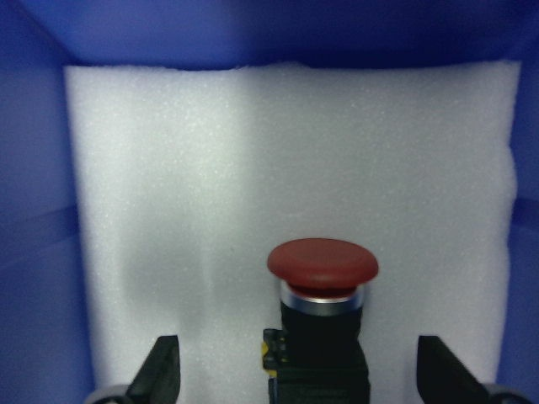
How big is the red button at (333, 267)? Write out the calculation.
Real span: about 4.4 cm
Edge pixels: (267, 263), (377, 271)
Span in pixels = sqrt((377 - 267)^2 + (271 - 263)^2) = 110 px
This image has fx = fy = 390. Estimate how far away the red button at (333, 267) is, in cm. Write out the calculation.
Depth = focal length * real span / span in pixels = 390 * 4.4 / 110 = 15.6 cm
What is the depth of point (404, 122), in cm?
16.6
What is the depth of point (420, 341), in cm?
14.3
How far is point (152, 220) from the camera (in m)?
0.173
